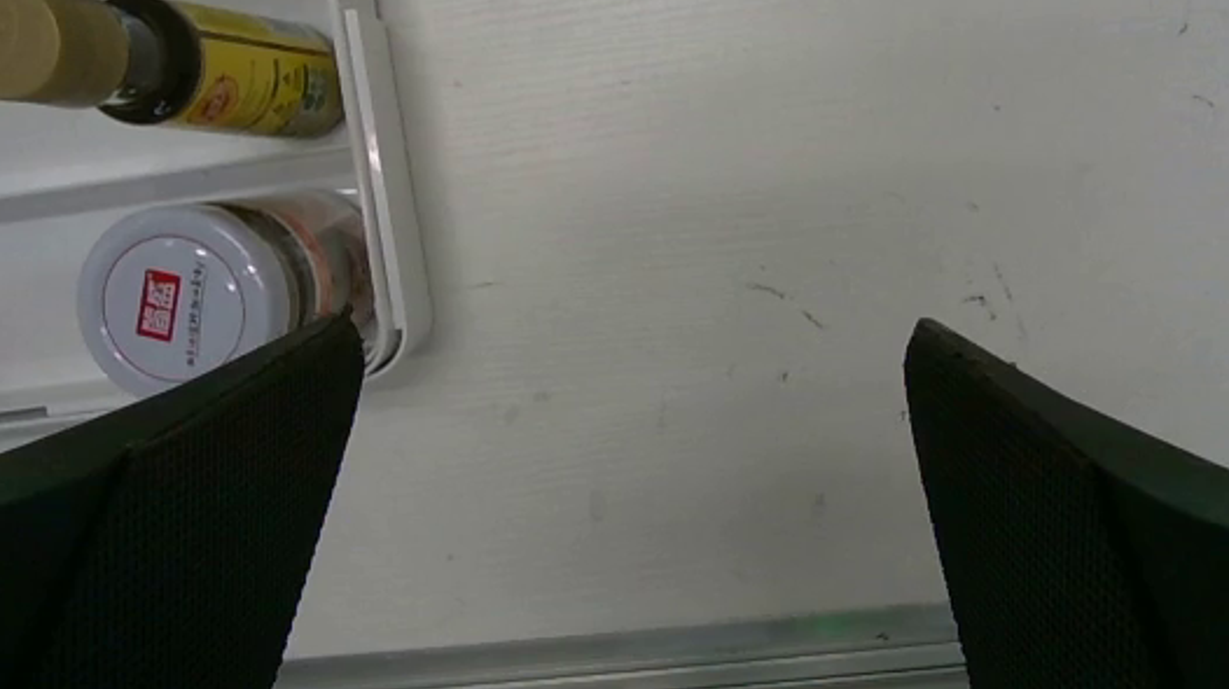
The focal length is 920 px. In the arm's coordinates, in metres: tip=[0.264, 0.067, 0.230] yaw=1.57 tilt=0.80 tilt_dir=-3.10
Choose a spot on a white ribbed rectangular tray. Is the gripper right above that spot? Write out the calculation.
White ribbed rectangular tray: pixel (26, 183)
Spot straight below the gripper: (676, 229)
Offset right in the image ≈ -0.263 m
Offset up in the image ≈ 0.017 m
Image right, in the arm's axes = (cos(yaw), sin(yaw)) = (cos(1.57), sin(1.57)) = (0.001, 1.000)
Image up, in the arm's axes = (-sin(yaw), cos(yaw)) = (-1.000, 0.001)
Move = offset right · image right + offset up · image up = -0.263 · (0.001, 1.000) + 0.017 · (-1.000, 0.001) = (-0.017, -0.263) m
Goal = tip + move = (0.264, 0.067) + (-0.017, -0.263) = (0.247, -0.196) m
Length of the move = √((-0.017)² + (-0.263)²) = 0.264 m
Lined up (within 0.02 m)? 0.264 ≥ 0.02, so no
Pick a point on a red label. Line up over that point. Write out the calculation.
Red label: pixel (162, 288)
Spot straight below the gripper: (676, 229)
Offset right in the image ≈ -0.148 m
Offset up in the image ≈ -0.010 m
Image right, in the arm's axes = (cos(yaw), sin(yaw)) = (cos(1.57), sin(1.57)) = (0.001, 1.000)
Image up, in the arm's axes = (-sin(yaw), cos(yaw)) = (-1.000, 0.001)
Move = offset right · image right + offset up · image up = -0.148 · (0.001, 1.000) + (-0.010) · (-1.000, 0.001) = (0.010, -0.148) m
Goal = tip + move = (0.264, 0.067) + (0.010, -0.148) = (0.274, -0.081) m
Length of the move = √(0.010² + (-0.148)²) = 0.148 m
Already lined up (within 0.02 m)? 0.148 ≥ 0.02, so no
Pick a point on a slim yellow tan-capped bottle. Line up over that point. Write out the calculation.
Slim yellow tan-capped bottle: pixel (141, 59)
Spot straight below the gripper: (676, 229)
Offset right in the image ≈ -0.133 m
Offset up in the image ≈ 0.054 m
Image right, in the arm's axes = (cos(yaw), sin(yaw)) = (cos(1.57), sin(1.57)) = (0.001, 1.000)
Image up, in the arm's axes = (-sin(yaw), cos(yaw)) = (-1.000, 0.001)
Move = offset right · image right + offset up · image up = -0.133 · (0.001, 1.000) + 0.054 · (-1.000, 0.001) = (-0.054, -0.133) m
Goal = tip + move = (0.264, 0.067) + (-0.054, -0.133) = (0.210, -0.066) m
Length of the move = √((-0.054)² + (-0.133)²) = 0.144 m
Already lined up (within 0.02 m)? 0.144 ≥ 0.02, so no
